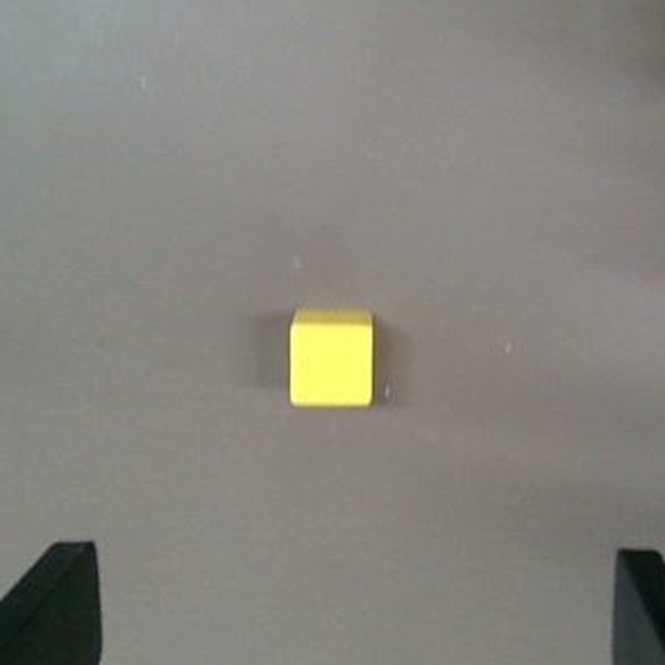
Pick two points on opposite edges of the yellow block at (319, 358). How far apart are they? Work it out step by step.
Physical size ≈ 5.6 cm
Endpoints: (287, 358), (377, 358)
Size in the image = 377 − 287 = 90 px
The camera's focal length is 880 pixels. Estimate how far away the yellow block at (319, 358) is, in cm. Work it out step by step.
Depth = focal length × physical size ÷ size in the image = 880 × 5.6 ÷ 90 = 54.8 cm
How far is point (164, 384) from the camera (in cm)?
58.2
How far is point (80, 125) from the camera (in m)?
0.56
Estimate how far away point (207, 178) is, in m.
0.57
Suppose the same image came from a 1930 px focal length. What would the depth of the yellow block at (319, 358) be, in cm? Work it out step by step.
Depth = focal length × physical size ÷ size in the image = 1930 × 5.6 ÷ 90 = 120.1 cm
